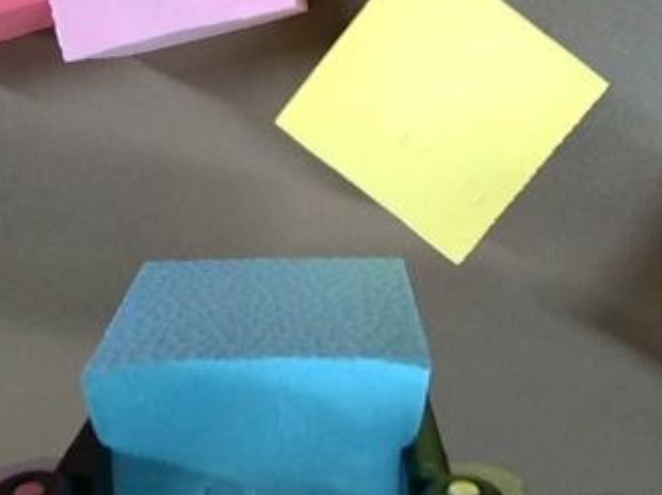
1. To pick up the yellow block located at (439, 103), how wide is it across?
A) 60 millimetres
B) 89 millimetres
C) 41 millimetres
A) 60 millimetres
2. Guess how far the light blue block located at (256, 389) is from the lens.
A) 126 millimetres
B) 66 millimetres
C) 239 millimetres
D) 455 millimetres
A) 126 millimetres
3. Where along the depth axis is the yellow block located at (439, 103), counting from the camera?
A) 75 millimetres
B) 122 millimetres
C) 199 millimetres
C) 199 millimetres
